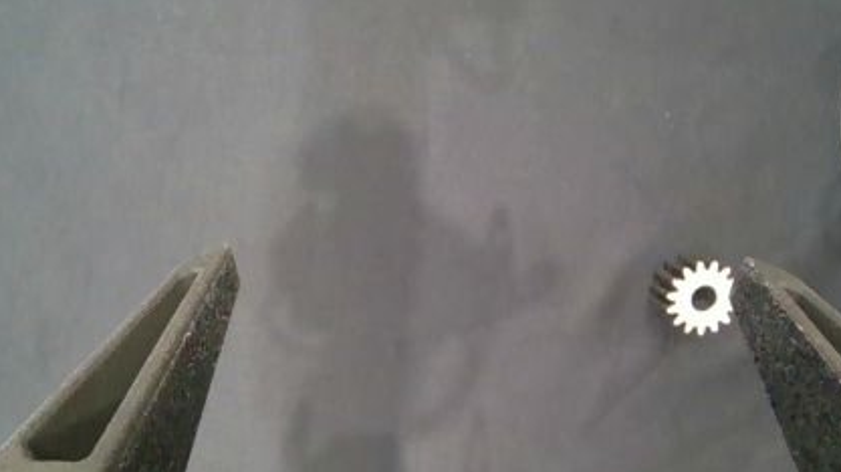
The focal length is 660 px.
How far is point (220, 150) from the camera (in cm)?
34.8
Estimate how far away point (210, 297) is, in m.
0.11
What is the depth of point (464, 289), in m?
0.38
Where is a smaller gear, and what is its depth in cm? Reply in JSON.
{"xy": [694, 283], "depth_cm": 35.9}
